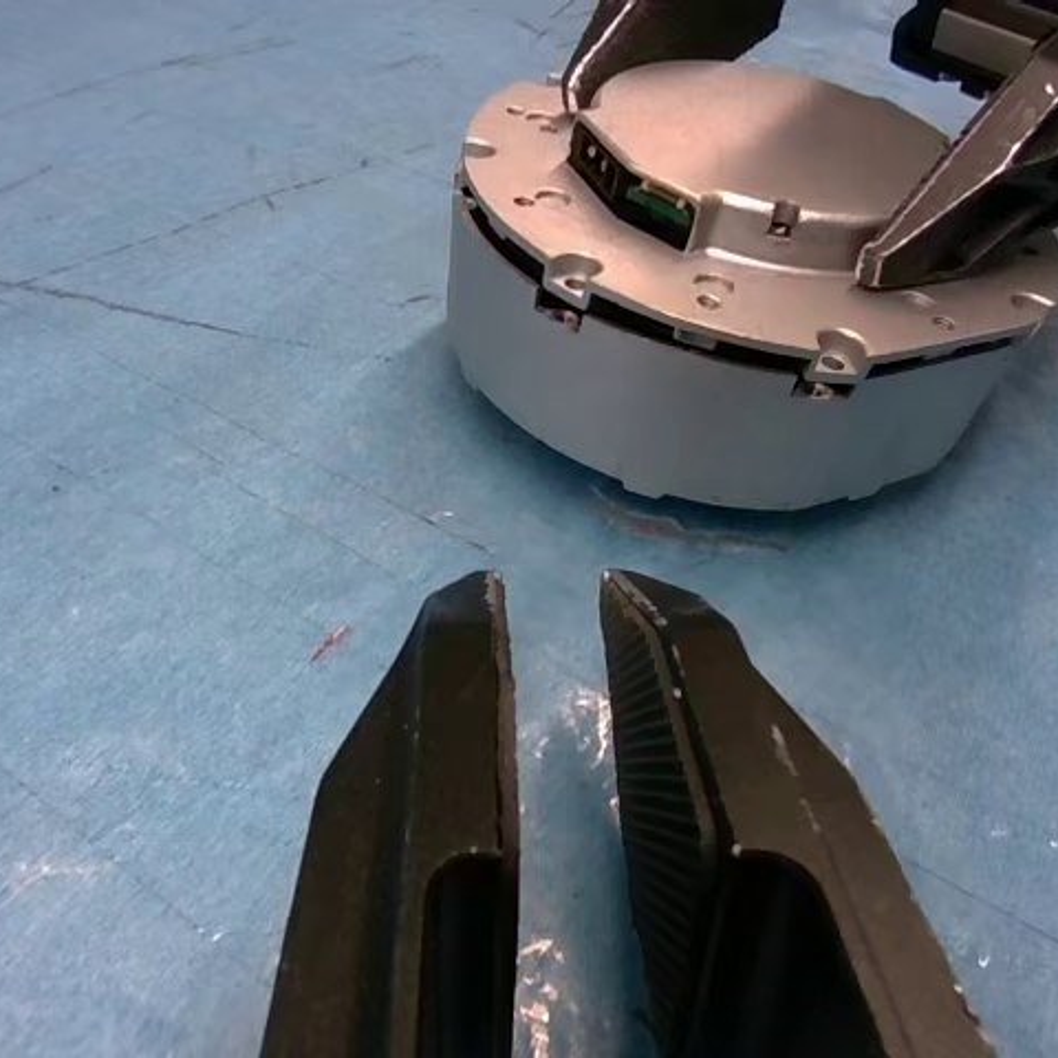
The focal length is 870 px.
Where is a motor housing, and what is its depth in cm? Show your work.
Position in the image: (699, 411)
Edge pixels: (452, 267), (1052, 306)
Apparent size = sqrt((1052 - 452)^2 + (306 - 267)^2) = 601 px
True size: about 8.8 cm
Distance = focal length * true size / apparent size = 870 * 8.8 / 601 = 12.7 cm
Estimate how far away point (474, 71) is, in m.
0.269
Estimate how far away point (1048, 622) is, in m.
0.129
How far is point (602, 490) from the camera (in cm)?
14.4
